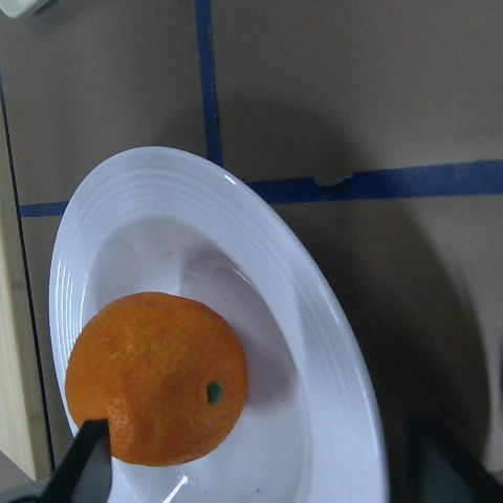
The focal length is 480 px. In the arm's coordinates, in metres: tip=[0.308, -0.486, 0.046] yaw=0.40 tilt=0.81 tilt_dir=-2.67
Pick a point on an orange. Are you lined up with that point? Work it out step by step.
Orange: pixel (156, 367)
Spot straight below the gripper: (301, 405)
Offset right in the image ≈ -0.040 m
Offset up in the image ≈ 0.014 m
Image right, in the arm's axes = (cos(yaw), sin(yaw)) = (cos(0.40), sin(0.40)) = (0.921, 0.389)
Image up, in the arm's axes = (-sin(yaw), cos(yaw)) = (-0.389, 0.921)
Move = offset right * image right + offset up * image up = -0.040 * (0.921, 0.389) + 0.014 * (-0.389, 0.921) = (-0.042, -0.003) m
Target = tip + move = (0.308, -0.486) + (-0.042, -0.003) = (0.266, -0.489) m
Distance to move = sqrt((-0.042)^2 + (-0.003)^2) = 0.042 m
Lined up (within 0.02 m)? 0.042 >= 0.02, so no
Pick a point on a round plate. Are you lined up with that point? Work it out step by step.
Round plate: pixel (160, 220)
Spot straight below the gripper: (301, 405)
Offset right in the image ≈ -0.074 m
Offset up in the image ≈ 0.065 m
Image right, in the arm's axes = (cos(yaw), sin(yaw)) = (cos(0.40), sin(0.40)) = (0.921, 0.389)
Image up, in the arm's axes = (-sin(yaw), cos(yaw)) = (-0.389, 0.921)
Move = offset right * image right + offset up * image up = -0.074 * (0.921, 0.389) + 0.065 * (-0.389, 0.921) = (-0.093, 0.031) m
Target = tip + move = (0.308, -0.486) + (-0.093, 0.031) = (0.215, -0.455) m
Distance to move = sqrt((-0.093)^2 + 0.031^2) = 0.098 m
Lined up (within 0.02 m)? 0.098 >= 0.02, so no
